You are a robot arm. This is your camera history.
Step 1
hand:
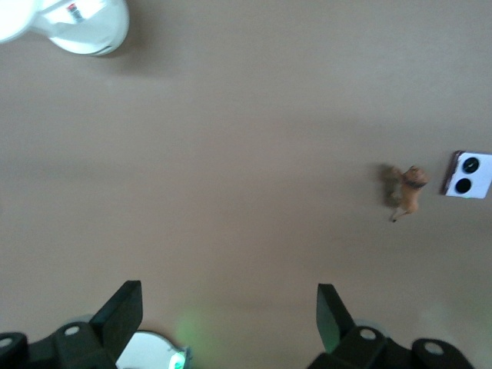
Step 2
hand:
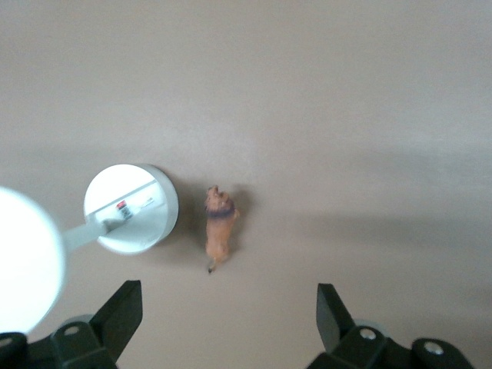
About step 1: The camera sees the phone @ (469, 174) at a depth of 53 centimeters.
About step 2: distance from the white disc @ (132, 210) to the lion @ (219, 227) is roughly 12 centimeters
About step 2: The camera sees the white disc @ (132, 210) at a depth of 38 centimeters.
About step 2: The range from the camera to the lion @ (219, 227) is 35 centimeters.
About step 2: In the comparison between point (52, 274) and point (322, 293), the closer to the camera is point (322, 293).
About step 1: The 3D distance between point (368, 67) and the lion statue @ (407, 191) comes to 22 centimeters.
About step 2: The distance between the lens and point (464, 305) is 36 centimeters.
